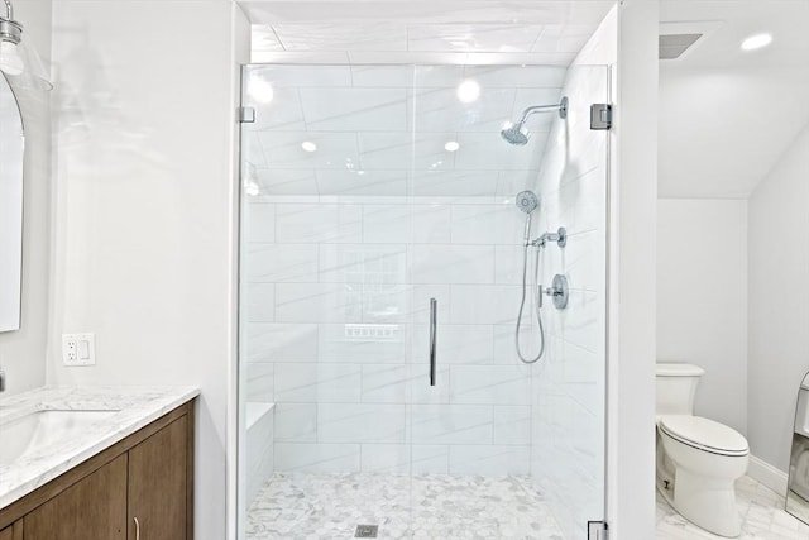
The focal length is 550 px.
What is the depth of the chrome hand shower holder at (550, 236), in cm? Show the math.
Edge pixels: (530, 241), (566, 242)
Physical size ≈ 14.1 cm
Size in the image = √((566 - 530)² + (242 - 241)²) = 36 px
Depth = focal length × physical size / size in the image = 550 × 14.1 / 36 = 215.4 cm
